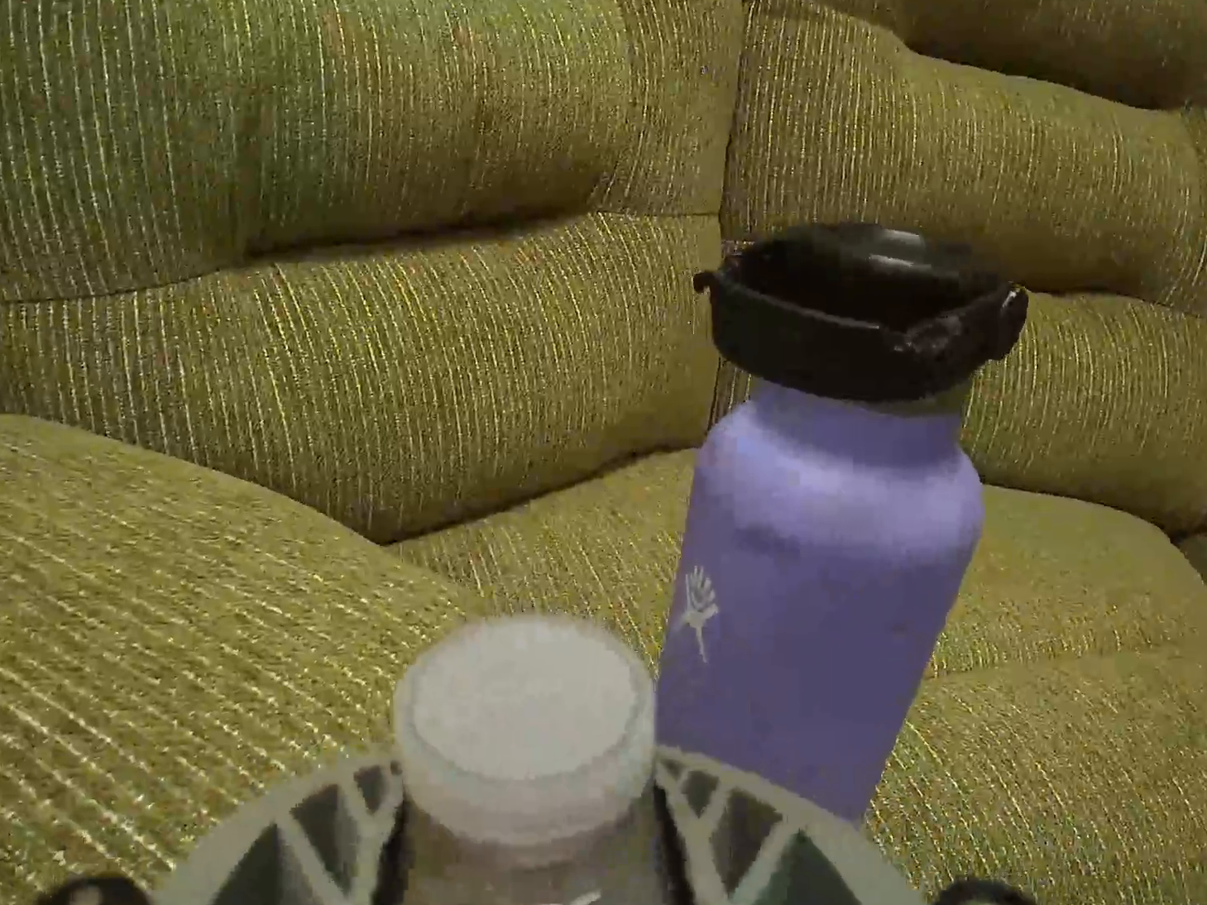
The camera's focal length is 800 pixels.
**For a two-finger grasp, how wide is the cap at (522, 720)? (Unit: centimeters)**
3.2 centimeters

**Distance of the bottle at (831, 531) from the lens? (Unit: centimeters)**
17.7 centimeters

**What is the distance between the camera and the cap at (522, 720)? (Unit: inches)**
3.9 inches

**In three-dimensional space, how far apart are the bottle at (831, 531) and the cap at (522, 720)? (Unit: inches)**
4.1 inches

